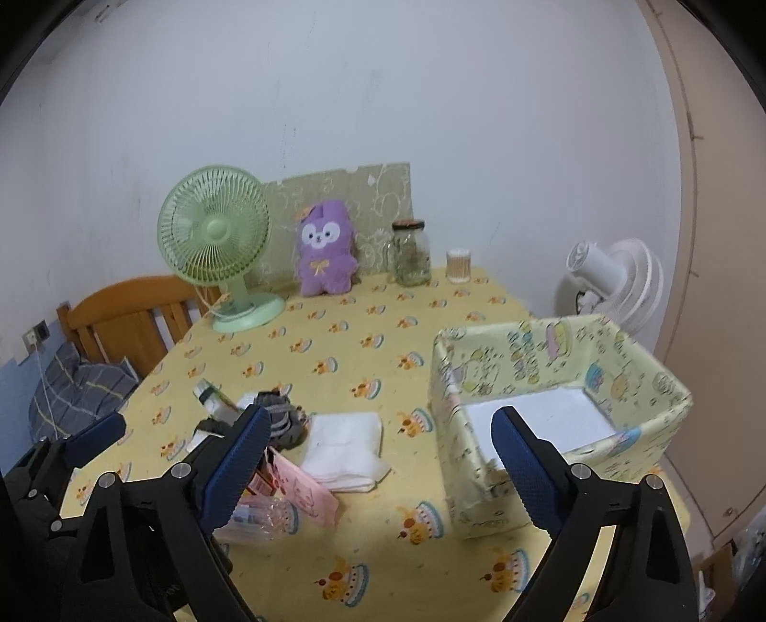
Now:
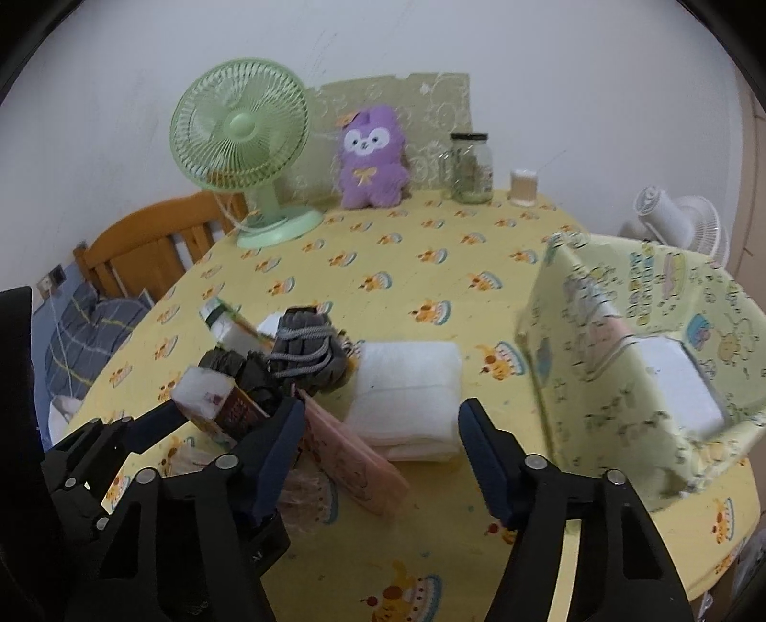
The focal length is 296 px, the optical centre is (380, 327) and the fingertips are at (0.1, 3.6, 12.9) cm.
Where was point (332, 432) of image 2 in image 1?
[290, 471]
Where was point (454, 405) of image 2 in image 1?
[371, 454]
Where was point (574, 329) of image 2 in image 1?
[440, 401]
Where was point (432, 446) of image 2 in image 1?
[356, 480]
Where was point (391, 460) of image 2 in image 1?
[331, 491]
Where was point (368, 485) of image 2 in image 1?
[315, 505]
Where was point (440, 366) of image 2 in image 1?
[364, 429]
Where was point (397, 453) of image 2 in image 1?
[335, 486]
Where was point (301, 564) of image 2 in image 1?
[274, 560]
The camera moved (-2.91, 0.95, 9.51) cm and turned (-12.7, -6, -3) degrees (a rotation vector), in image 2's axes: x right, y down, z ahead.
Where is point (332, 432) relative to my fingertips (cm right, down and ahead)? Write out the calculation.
In image 1: (290, 471)
Lens distortion: too large to triangulate
Depth by eye ≈ 14.5 cm
Right of the camera ≈ -2.5 cm
Down from the camera ≈ 5.4 cm
Offset = (right, down, depth) − fingertips = (-2.5, 5.4, 14.5) − (0.1, 3.6, 12.9) = (-2.6, 1.8, 1.6) cm
If I closed now, would that point be between the fingertips? no
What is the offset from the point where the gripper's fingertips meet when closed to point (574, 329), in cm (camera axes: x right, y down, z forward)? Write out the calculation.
In image 1: (440, 401)
Lens distortion: too large to triangulate
Depth by eye ≈ 12.5 cm
Right of the camera ≈ 9.7 cm
Down from the camera ≈ 0.1 cm
Offset = (right, down, depth) − fingertips = (9.7, 0.1, 12.5) − (0.1, 3.6, 12.9) = (9.6, -3.5, -0.4) cm
If I closed now, would that point be between the fingertips? no
